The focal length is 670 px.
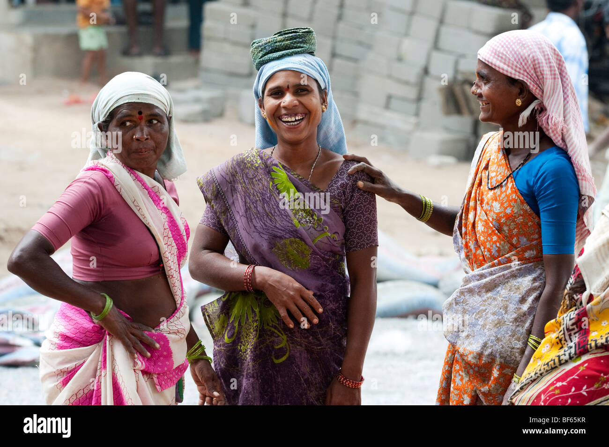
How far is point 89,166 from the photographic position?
2.14 m

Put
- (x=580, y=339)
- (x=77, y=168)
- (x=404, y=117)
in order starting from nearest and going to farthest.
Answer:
(x=580, y=339) < (x=77, y=168) < (x=404, y=117)

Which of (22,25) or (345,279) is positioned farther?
(22,25)

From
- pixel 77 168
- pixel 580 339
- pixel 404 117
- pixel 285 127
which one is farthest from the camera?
pixel 404 117

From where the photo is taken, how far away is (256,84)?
229 cm

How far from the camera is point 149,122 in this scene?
220cm

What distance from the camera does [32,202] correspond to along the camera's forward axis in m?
7.08

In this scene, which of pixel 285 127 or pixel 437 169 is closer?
pixel 285 127

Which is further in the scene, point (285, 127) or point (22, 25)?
point (22, 25)

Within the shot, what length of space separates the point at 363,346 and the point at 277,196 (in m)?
0.58

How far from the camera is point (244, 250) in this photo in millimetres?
2273

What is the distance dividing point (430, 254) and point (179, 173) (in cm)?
401

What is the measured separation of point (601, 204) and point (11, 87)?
33.0 ft

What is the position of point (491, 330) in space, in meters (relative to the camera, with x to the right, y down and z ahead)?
(0.62, 0.35, 2.20)

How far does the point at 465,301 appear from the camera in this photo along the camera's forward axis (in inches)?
89.7

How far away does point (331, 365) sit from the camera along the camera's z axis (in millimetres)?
2287

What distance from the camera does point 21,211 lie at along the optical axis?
677cm

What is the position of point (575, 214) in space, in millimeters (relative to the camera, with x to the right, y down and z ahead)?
(845, -27, 2076)

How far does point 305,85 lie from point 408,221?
553 cm

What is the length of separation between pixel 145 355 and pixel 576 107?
63.0 inches

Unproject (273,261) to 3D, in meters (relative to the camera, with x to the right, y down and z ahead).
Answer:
(-0.10, 0.13, 2.24)

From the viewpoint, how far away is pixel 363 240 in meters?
2.23

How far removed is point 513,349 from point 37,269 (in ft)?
4.89
